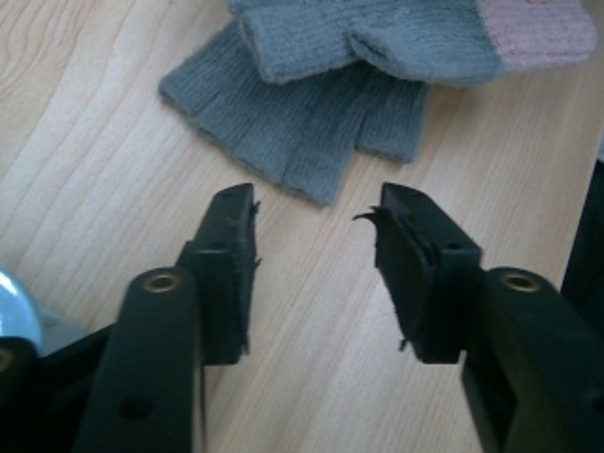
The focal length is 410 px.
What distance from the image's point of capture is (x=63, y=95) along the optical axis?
174 mm

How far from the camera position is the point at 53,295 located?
0.492 ft

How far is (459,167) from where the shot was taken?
207mm

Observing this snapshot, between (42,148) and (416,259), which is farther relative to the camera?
(42,148)

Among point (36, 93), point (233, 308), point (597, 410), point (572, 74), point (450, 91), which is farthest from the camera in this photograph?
point (572, 74)

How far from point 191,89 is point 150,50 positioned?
1.22 inches

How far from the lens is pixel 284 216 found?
0.179m

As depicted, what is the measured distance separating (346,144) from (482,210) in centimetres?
7.5

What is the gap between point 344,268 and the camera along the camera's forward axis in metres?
0.178

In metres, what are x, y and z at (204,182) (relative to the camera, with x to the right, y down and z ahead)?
(-0.042, -0.019, 0.176)

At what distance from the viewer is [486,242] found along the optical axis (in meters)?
0.198

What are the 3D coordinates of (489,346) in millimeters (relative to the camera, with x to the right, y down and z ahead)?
(33, 21, 72)

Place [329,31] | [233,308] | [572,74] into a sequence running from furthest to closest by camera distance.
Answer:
1. [572,74]
2. [329,31]
3. [233,308]

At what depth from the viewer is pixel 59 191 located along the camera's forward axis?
16.2cm

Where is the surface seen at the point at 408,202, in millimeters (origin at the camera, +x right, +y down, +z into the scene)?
(25, -6, 98)

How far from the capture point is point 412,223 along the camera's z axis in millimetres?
90

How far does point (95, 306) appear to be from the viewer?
5.98 inches

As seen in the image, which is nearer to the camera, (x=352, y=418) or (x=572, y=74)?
(x=352, y=418)

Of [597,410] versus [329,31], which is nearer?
[597,410]

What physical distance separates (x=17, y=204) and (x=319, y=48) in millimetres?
131

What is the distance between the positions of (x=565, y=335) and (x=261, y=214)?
130mm

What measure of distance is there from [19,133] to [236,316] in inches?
5.67

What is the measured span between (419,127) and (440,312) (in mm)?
141
